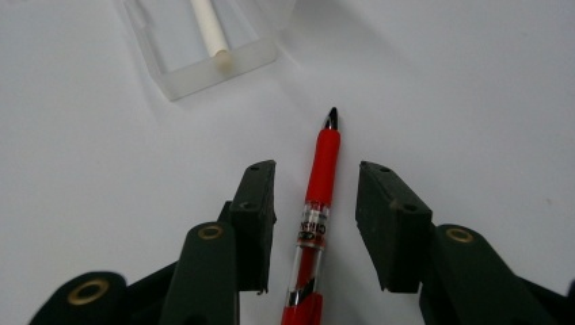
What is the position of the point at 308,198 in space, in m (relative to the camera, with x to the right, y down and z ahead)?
(0.010, 0.016, 0.132)

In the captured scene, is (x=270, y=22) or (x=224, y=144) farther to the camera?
(x=270, y=22)

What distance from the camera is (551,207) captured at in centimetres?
13.3

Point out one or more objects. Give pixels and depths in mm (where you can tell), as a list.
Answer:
- open clear case (204, 67)
- red pen (319, 197): 131 mm
- white table (475, 102): 162 mm

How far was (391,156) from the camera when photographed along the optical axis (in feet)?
0.486

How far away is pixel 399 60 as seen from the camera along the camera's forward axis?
0.178 metres

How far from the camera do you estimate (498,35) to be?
184mm

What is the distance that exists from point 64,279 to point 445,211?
6.78 inches

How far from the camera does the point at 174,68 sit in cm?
18.1

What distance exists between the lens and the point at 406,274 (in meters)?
0.071

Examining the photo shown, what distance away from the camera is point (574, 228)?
0.128 m

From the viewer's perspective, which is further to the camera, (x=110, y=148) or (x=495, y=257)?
(x=110, y=148)

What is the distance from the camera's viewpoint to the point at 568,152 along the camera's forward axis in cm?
14.6

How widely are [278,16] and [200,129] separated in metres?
0.098

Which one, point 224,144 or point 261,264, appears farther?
point 224,144

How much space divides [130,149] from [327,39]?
0.439 feet

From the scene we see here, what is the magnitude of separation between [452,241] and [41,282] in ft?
0.528

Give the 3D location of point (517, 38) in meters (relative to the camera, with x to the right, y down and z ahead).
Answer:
(0.143, -0.077, 0.182)
